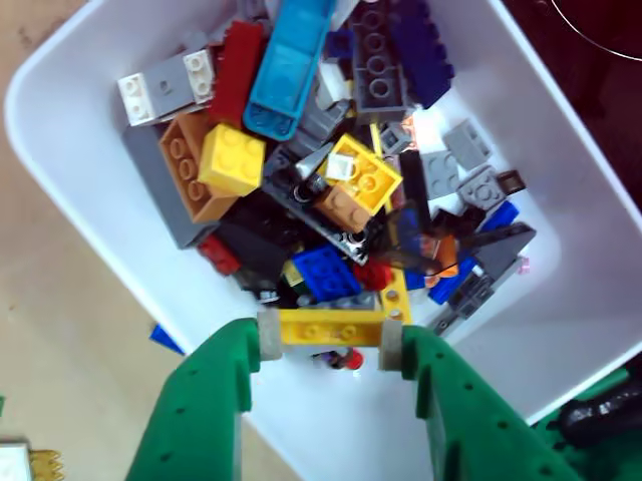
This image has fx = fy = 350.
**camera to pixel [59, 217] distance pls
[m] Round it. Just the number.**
0.18

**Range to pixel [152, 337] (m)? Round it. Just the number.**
0.19

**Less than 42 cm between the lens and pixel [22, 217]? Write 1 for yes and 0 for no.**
1

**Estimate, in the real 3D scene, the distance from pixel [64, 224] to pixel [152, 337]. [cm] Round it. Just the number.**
8

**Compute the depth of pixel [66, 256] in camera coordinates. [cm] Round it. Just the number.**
19

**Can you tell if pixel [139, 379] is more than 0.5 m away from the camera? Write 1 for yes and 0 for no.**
0

